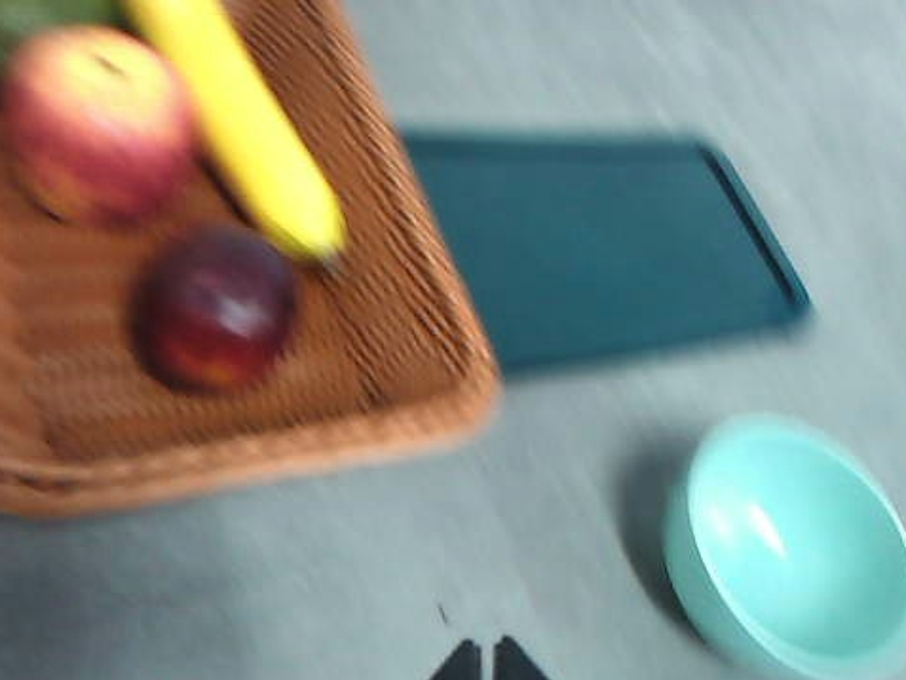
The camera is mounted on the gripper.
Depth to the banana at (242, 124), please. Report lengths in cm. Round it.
That's 37 cm.
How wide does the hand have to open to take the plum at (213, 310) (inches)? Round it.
Just about 2 in.
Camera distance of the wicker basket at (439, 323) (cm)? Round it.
That's 36 cm.
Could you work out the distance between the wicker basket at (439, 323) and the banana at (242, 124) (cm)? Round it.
Just about 12 cm.
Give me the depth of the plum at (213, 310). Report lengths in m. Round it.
The depth is 0.31 m.
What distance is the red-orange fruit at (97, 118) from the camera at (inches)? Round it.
Approximately 13 in.
